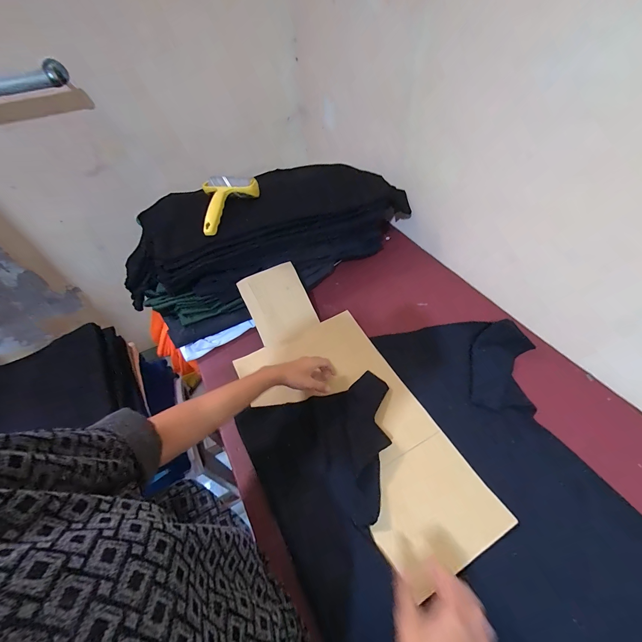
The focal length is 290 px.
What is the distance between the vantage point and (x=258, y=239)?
594 mm

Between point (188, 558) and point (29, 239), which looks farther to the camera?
point (29, 239)

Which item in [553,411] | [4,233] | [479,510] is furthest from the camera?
[4,233]

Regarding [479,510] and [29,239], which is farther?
[29,239]

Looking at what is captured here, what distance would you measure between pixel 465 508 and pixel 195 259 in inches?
24.68

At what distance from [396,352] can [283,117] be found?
943 millimetres

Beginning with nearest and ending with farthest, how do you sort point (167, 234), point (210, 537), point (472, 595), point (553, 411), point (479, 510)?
point (210, 537), point (472, 595), point (479, 510), point (553, 411), point (167, 234)

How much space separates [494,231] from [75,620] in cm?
78.4

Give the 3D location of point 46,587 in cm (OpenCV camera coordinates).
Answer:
(-14.3, 13.9, 15.2)

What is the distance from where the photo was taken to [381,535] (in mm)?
409

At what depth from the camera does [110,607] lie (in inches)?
6.33

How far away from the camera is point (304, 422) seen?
20.22 inches

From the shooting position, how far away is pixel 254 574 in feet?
0.925

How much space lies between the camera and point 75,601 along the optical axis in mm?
154

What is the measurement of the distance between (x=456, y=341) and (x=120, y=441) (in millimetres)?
569

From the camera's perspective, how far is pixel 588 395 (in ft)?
1.689

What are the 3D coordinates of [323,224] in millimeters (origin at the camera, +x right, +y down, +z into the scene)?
(6, -213, 644)

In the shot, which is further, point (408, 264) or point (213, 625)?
point (408, 264)

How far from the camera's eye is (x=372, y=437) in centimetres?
48.5

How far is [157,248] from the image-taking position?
623mm

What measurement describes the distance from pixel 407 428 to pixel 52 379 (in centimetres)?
78.9

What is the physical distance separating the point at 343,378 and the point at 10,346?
142.2 centimetres

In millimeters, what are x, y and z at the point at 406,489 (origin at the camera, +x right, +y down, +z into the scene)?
(132, 260, 449)
